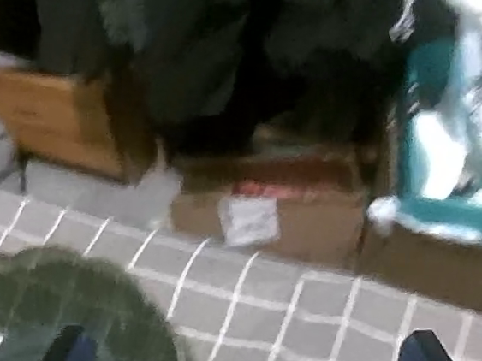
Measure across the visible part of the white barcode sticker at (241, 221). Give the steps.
Physical size ≈ 7.9 cm
Opposite edges: (221, 223), (277, 218)
Apparent size = √((277 - 221)² + (223 - 218)²) = 56 px
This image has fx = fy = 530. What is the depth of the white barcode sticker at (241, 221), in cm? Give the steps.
Depth = focal length × physical size / apparent size = 530 × 7.9 / 56 = 74.8 cm
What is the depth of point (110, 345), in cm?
34.5
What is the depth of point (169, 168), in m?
0.99
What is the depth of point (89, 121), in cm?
85.8
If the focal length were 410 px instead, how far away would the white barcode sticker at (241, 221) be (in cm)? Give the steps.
Depth = focal length × physical size / apparent size = 410 × 7.9 / 56 = 57.8 cm
